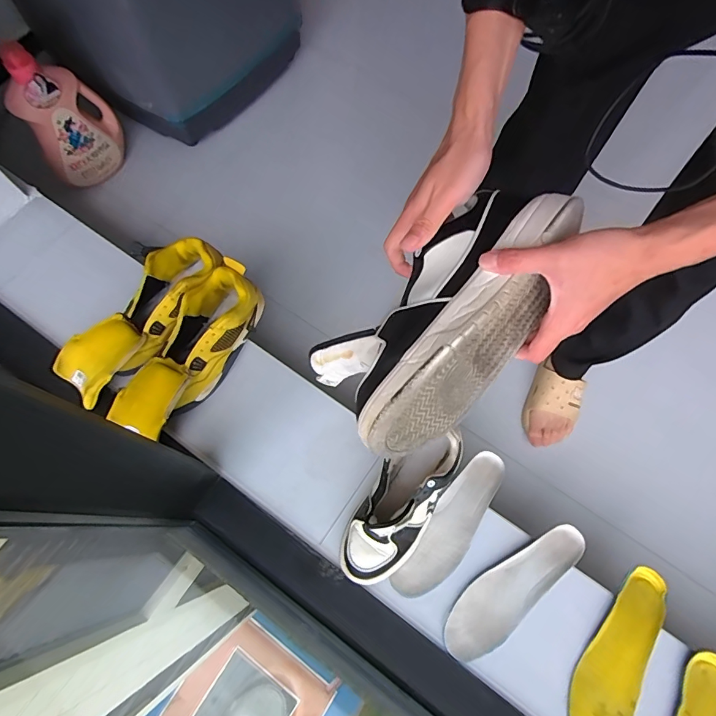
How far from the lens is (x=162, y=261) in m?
0.779

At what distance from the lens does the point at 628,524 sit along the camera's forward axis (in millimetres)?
1339

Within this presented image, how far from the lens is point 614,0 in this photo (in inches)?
17.38

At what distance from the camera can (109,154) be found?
3.692ft

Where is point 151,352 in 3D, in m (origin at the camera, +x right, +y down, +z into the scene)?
(-0.366, -0.009, 0.779)

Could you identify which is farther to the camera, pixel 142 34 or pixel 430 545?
pixel 142 34

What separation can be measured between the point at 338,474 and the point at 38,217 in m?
0.809

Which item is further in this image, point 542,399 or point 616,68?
point 542,399

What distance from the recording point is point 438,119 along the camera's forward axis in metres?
1.829

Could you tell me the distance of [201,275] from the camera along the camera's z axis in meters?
0.765

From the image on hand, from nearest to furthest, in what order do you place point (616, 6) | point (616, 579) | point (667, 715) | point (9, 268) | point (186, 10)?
point (616, 6)
point (667, 715)
point (9, 268)
point (186, 10)
point (616, 579)

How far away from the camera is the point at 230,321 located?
732 mm

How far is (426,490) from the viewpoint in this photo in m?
0.643

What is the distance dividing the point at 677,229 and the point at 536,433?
2.236 feet

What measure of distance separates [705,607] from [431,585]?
2.856 feet

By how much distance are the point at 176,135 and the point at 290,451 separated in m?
0.885

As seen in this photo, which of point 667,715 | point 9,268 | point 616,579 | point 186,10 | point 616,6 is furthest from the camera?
point 616,579

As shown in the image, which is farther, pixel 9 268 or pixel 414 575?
pixel 9 268

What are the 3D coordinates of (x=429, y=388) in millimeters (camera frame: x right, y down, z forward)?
(55, 23, 338)

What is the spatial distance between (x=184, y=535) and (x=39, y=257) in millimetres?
661

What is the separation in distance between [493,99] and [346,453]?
1.845 feet

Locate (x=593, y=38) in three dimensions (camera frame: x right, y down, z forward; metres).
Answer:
(0.250, -0.340, 0.466)

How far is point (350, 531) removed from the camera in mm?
666
